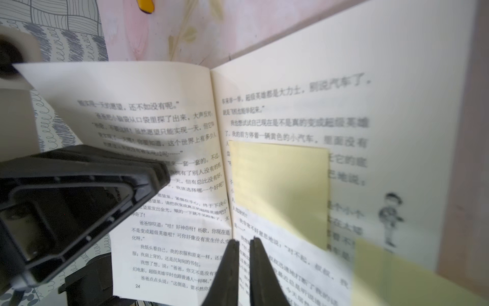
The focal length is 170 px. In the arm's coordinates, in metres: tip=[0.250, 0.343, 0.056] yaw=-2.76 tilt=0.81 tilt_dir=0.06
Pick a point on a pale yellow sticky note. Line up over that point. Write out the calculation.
Pale yellow sticky note: pixel (280, 190)
Spot straight below the gripper: (274, 222)
Gap right in the image: about 0.004 m
Gap up in the image: about 0.024 m
Image right, in the arm's axes = (cos(yaw), sin(yaw)) = (cos(-2.76), sin(-2.76)) = (-0.928, -0.372)
Image up, in the arm's axes = (-sin(yaw), cos(yaw)) = (0.372, -0.928)
Move = gap right * image right + gap up * image up = 0.004 * (-0.928, -0.372) + 0.024 * (0.372, -0.928) = (0.005, -0.024) m
Goal = tip + move = (0.250, 0.343) + (0.005, -0.024) = (0.255, 0.319) m
Distance to move = sqrt(0.005^2 + (-0.024)^2) = 0.025 m
Lined up before moving (within 0.02 m)? 0.025 >= 0.02, so no
